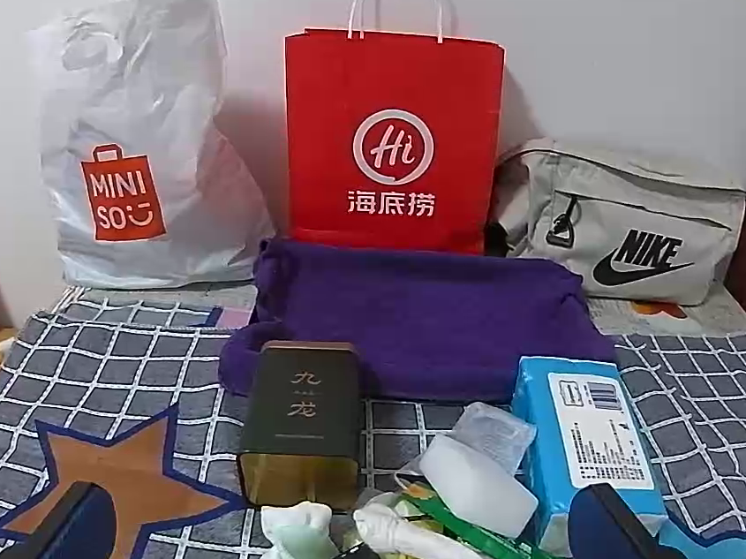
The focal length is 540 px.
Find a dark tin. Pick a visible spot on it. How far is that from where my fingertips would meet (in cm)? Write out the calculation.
Where the fingertips would meet: at (343, 474), depth ≈ 13.1 cm
Dark tin: at (298, 425), depth ≈ 35.3 cm
Forward = object depth - fingertip depth = 35.3 - 13.1 = 22.2 cm
Right of the fingertips ≈ -2.9 cm
Down from the fingertips ≈ 2.5 cm
Total distance = √(forward² + right² + down²) = √(22.2² + (-2.9)² + 2.5²) = 22.5 cm
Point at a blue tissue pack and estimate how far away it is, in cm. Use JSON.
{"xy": [585, 434], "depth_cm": 35.5}
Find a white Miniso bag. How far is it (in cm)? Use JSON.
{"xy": [140, 161], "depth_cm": 47.6}
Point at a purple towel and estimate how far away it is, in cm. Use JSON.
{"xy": [423, 328], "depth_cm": 55.1}
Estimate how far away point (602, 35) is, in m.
0.57
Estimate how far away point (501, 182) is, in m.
0.64
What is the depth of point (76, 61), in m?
0.42
